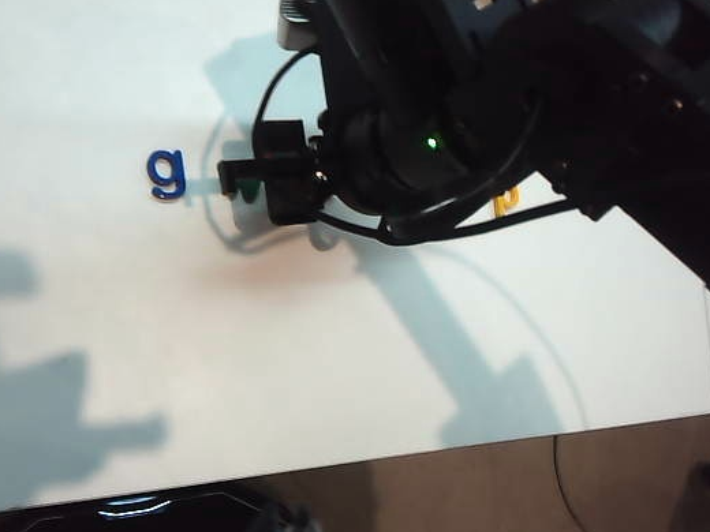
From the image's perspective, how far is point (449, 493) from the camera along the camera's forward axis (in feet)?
3.837

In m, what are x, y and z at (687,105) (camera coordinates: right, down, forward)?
(0.092, -0.045, 0.176)

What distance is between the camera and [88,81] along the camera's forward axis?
396mm

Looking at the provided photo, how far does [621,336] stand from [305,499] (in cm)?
68.1

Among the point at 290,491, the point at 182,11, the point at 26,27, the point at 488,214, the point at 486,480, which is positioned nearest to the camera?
the point at 26,27

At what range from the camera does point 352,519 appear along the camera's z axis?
1.083m

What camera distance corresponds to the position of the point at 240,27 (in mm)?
446

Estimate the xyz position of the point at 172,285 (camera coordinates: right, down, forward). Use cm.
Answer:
(-11.8, 1.3, 39.9)

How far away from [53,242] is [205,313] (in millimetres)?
100

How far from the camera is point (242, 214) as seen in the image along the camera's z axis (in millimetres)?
426

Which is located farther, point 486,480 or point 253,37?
point 486,480

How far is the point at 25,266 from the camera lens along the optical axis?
1.199ft

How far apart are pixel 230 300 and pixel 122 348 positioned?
74 millimetres

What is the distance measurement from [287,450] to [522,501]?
38.10 inches

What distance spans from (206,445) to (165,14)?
289 millimetres

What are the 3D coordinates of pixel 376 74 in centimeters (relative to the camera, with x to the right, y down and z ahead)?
(0.9, -7.9, 25.9)

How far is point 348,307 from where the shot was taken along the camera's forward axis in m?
0.449

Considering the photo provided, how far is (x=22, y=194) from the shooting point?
1.215ft

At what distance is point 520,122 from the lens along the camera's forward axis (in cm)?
21.2

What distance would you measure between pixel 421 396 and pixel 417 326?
0.052 meters

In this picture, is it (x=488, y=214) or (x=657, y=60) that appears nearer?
(x=657, y=60)

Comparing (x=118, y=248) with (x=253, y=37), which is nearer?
(x=118, y=248)

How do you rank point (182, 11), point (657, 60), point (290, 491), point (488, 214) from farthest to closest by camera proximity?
1. point (290, 491)
2. point (488, 214)
3. point (182, 11)
4. point (657, 60)
